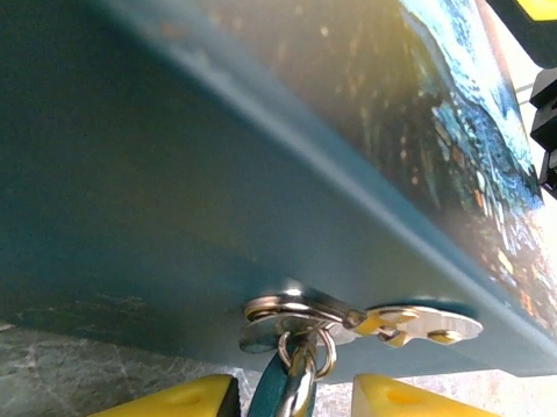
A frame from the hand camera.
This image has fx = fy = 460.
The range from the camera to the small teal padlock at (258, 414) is 7.8 cm.
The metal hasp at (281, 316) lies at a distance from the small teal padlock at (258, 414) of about 2.0 cm.
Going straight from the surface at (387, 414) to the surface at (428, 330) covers 1.5 cm.
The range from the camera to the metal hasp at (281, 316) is 7.1 cm.
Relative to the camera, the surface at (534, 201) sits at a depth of 11.7 cm.
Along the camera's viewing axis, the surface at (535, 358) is 9.1 cm out.
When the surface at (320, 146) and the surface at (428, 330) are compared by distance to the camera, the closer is the surface at (320, 146).
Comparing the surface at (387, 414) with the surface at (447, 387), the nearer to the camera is the surface at (387, 414).
